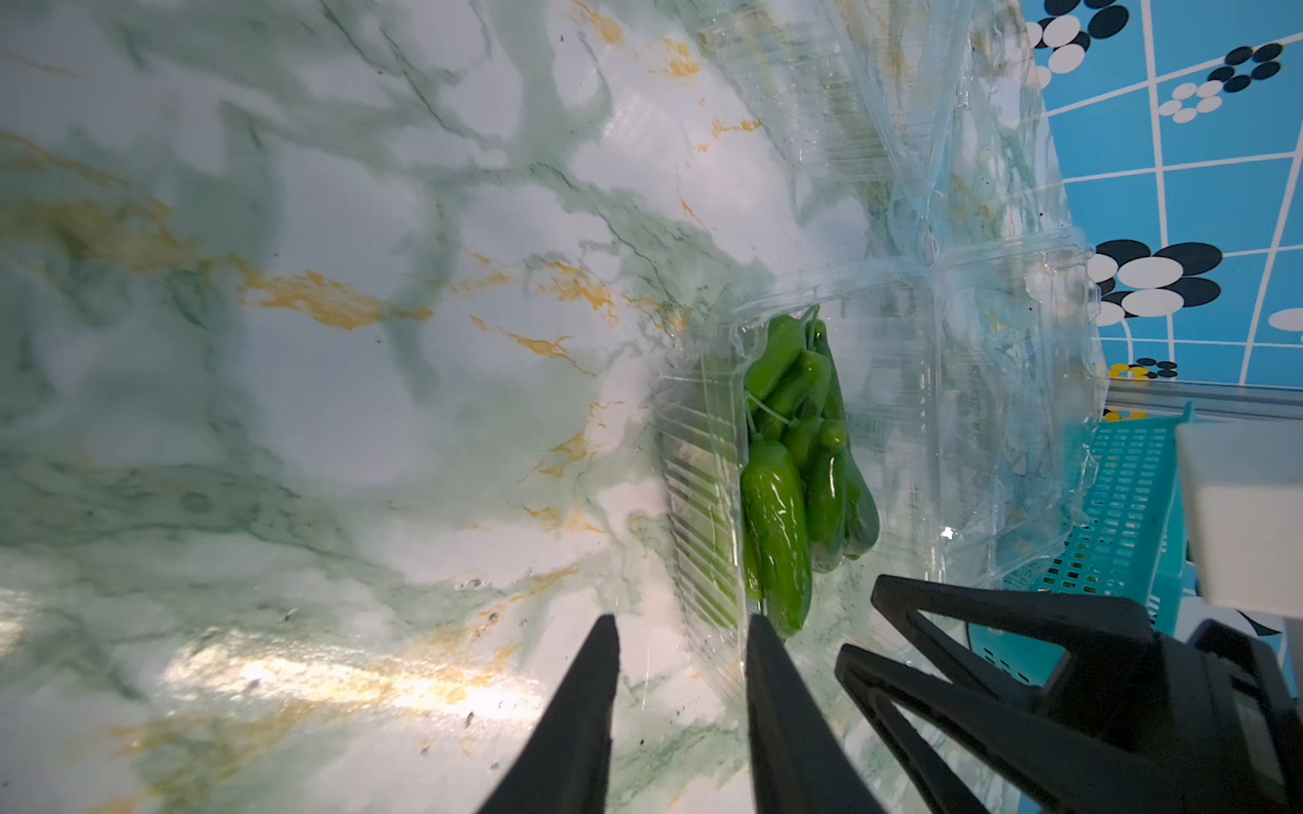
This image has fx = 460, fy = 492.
how wide would u say the green pepper at (771, 479) is
In mm, please. Answer in JSON.
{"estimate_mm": 20}
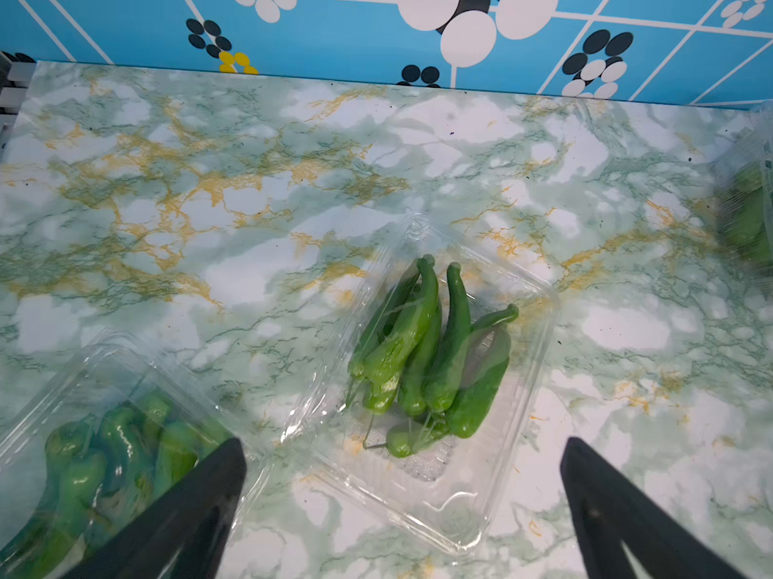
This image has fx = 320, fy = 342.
how wide would u say the container at (434, 491) is
In mm, please. Answer in JSON.
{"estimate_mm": 172}
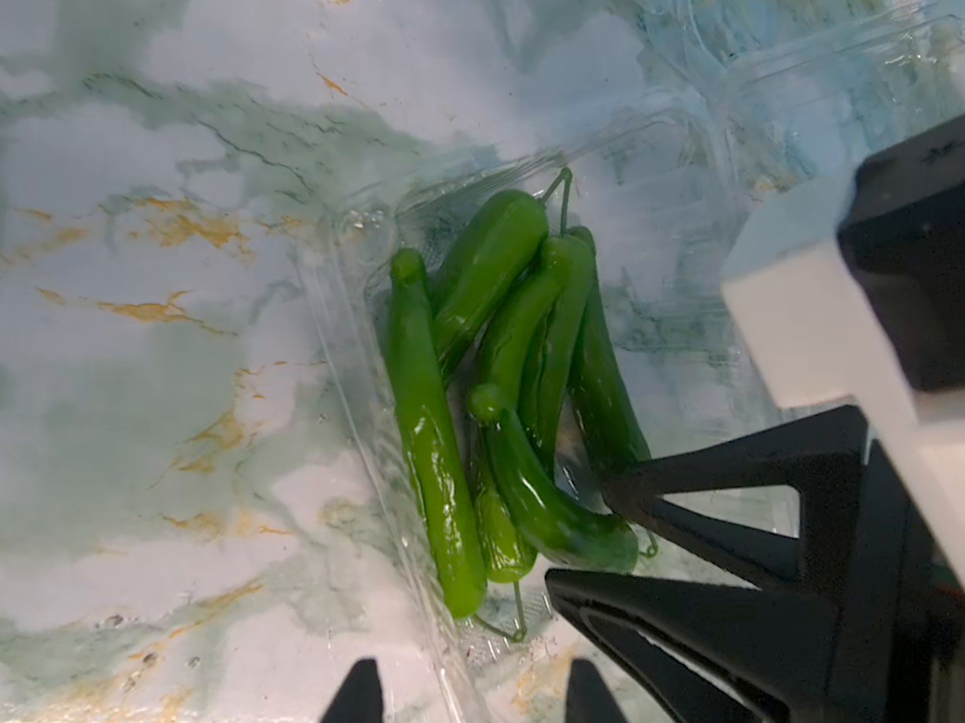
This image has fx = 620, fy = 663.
how wide would u say the slender pepper at (496, 247) is
In mm, please. Answer in JSON.
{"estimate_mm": 21}
